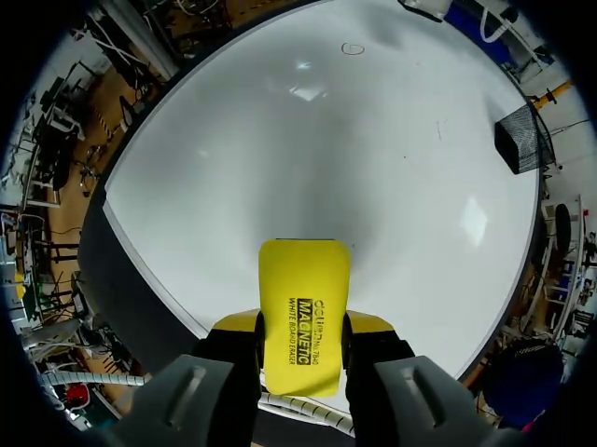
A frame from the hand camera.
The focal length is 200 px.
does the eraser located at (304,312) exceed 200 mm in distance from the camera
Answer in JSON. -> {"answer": false}
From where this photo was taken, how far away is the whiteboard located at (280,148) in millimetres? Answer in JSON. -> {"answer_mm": 171}
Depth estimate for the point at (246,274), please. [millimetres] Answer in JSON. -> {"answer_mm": 167}
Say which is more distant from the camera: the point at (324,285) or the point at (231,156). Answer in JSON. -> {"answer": "point at (231,156)"}
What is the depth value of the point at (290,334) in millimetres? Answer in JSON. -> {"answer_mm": 97}
